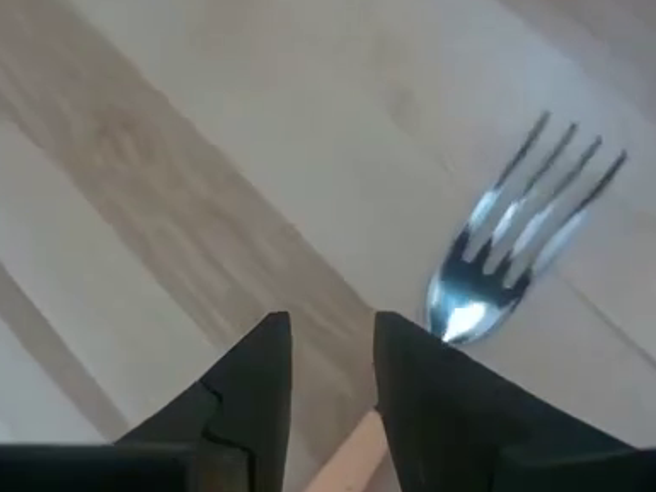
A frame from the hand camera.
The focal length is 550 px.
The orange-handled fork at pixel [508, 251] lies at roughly 15.8 cm from the camera.
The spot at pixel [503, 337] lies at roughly 15.9 cm from the camera.
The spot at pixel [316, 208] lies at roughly 17.1 cm from the camera.
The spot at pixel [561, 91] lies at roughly 15.5 cm from the camera.
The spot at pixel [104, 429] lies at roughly 18.9 cm from the camera.
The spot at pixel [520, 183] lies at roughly 15.7 cm from the camera.
